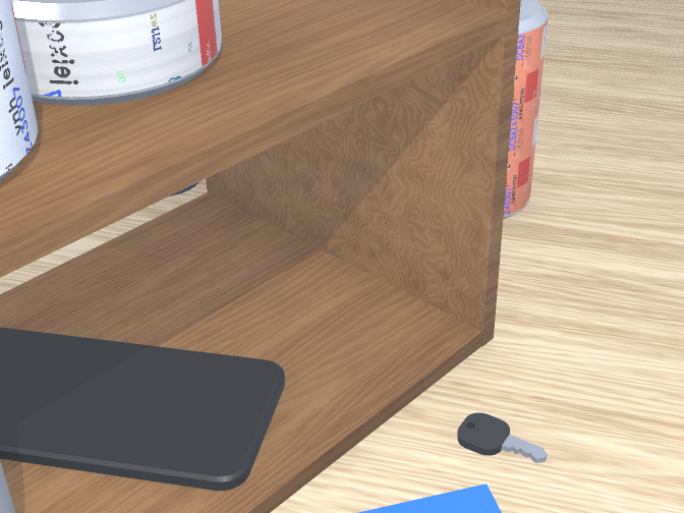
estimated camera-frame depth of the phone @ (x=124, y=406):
440 mm.
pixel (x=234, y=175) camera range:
583 mm.
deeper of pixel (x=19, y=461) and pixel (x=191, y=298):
Pixel (x=191, y=298).
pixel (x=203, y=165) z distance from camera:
309 mm.
